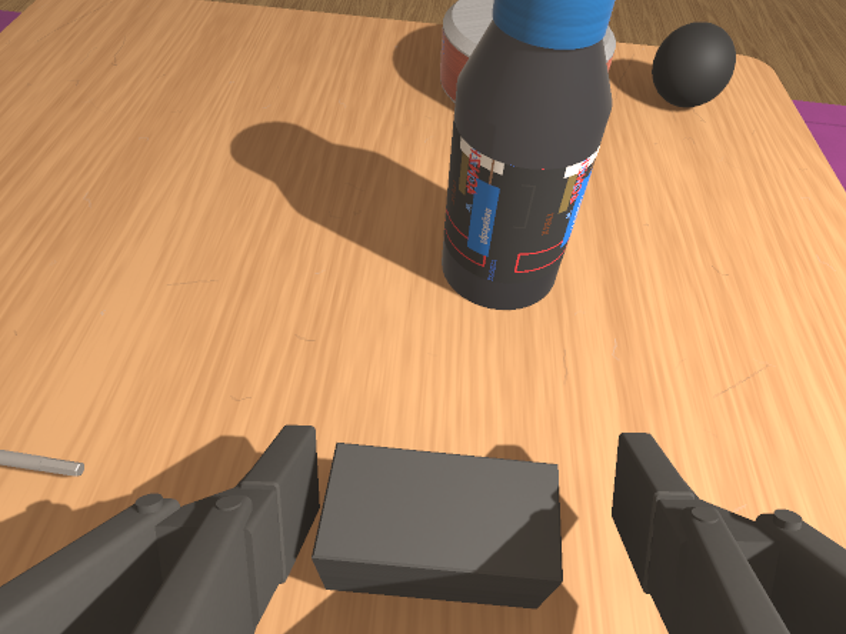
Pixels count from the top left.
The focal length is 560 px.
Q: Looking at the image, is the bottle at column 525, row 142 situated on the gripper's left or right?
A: right
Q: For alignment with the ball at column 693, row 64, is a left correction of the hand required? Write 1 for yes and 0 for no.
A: 0
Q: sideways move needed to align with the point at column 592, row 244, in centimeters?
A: 5.1 cm right
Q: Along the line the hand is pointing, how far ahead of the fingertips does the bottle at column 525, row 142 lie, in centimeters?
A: ~2.7 cm
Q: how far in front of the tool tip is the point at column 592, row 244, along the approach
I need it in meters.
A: ~0.103 m
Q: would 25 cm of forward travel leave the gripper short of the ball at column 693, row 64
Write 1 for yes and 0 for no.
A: 0
